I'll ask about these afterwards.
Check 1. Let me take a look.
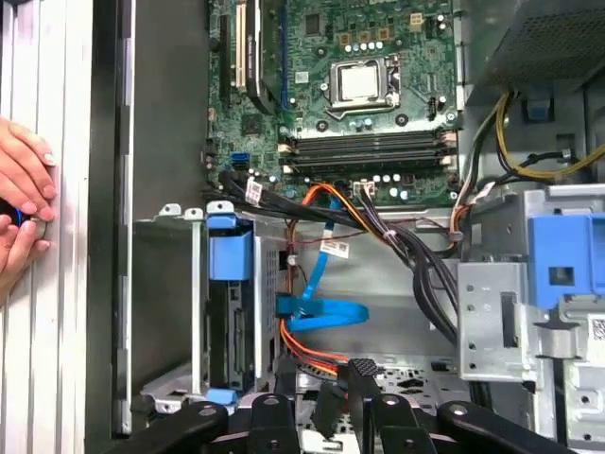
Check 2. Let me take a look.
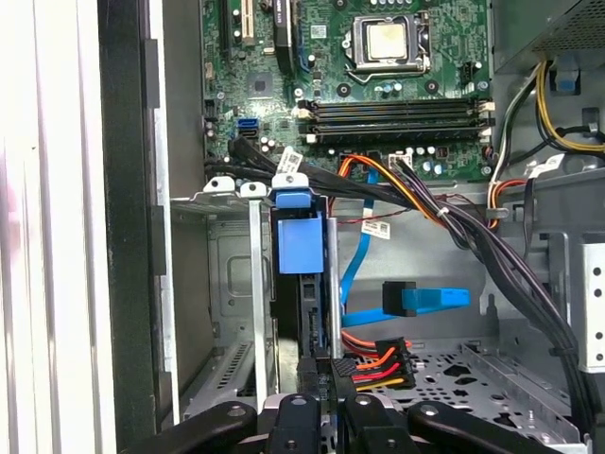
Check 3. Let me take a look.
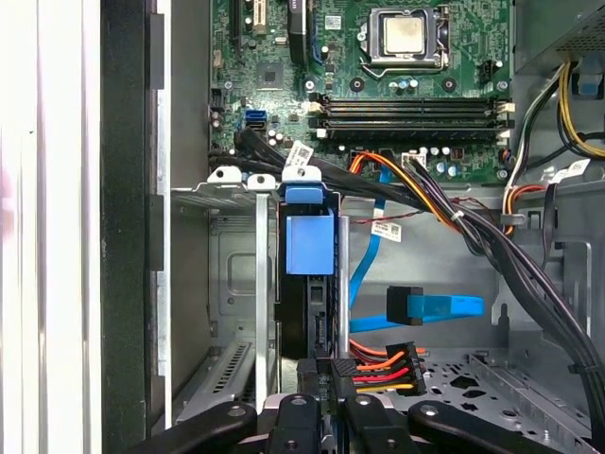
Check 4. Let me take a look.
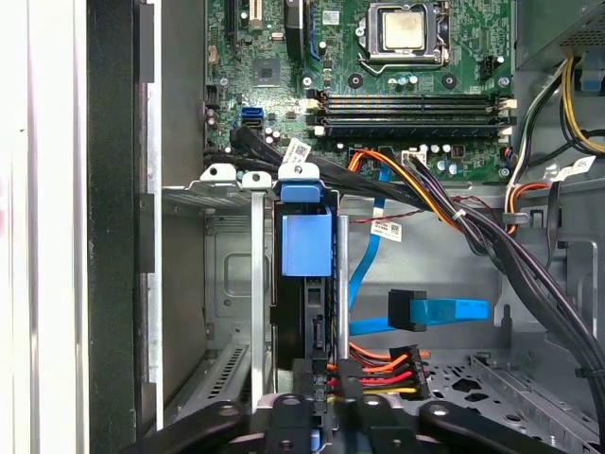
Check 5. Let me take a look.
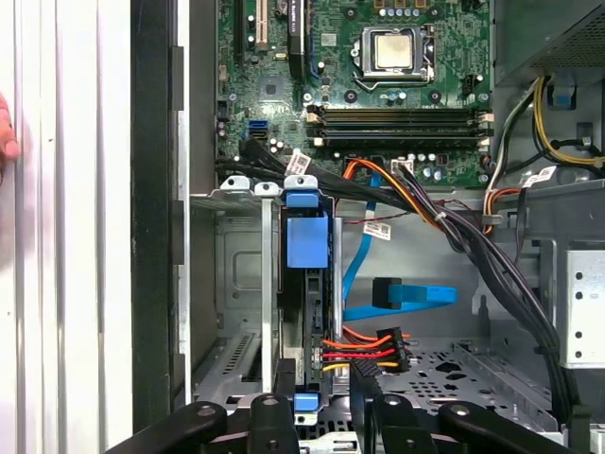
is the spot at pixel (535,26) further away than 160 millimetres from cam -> yep
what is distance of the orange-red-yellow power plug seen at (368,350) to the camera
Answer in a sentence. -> The orange-red-yellow power plug seen at (368,350) sits 201 millimetres from the camera.
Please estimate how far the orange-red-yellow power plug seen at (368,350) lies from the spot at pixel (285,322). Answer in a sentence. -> A string stretched from the orange-red-yellow power plug seen at (368,350) to the spot at pixel (285,322) would measure 47 millimetres.
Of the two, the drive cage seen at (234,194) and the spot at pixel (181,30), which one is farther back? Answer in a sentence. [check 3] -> In terms of distance to the camera, between the drive cage seen at (234,194) and the spot at pixel (181,30) the larger belongs to the spot at pixel (181,30).
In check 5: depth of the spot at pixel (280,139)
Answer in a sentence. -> The camera sees the spot at pixel (280,139) at a depth of 337 millimetres.
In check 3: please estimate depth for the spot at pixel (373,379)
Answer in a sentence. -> The spot at pixel (373,379) sits 167 millimetres from the camera.
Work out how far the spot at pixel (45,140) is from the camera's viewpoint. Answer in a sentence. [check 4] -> The range from the camera to the spot at pixel (45,140) is 325 millimetres.
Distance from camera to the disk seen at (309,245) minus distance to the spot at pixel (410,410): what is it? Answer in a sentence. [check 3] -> With the spot at pixel (410,410) set to zero depth, the disk seen at (309,245) sits at 63 millimetres.
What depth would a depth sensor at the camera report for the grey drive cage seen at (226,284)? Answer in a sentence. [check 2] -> The distance between the lens and the grey drive cage seen at (226,284) is 334 millimetres.
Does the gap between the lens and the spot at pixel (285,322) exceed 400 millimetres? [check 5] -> nope
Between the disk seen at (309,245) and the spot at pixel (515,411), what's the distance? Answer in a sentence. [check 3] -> distance from the disk seen at (309,245) to the spot at pixel (515,411) is roughly 177 millimetres
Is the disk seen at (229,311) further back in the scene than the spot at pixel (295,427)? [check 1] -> yep
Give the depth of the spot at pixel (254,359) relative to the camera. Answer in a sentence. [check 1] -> From the look of it, the spot at pixel (254,359) is 239 millimetres from the camera.
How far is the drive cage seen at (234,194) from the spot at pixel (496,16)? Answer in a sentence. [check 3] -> The real-world distance between the drive cage seen at (234,194) and the spot at pixel (496,16) is approximately 280 millimetres.
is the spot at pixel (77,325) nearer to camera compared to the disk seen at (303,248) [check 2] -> nope
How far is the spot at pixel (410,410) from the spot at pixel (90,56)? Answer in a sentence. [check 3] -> The estimated distance from the spot at pixel (90,56) to the spot at pixel (410,410) is 377 millimetres.
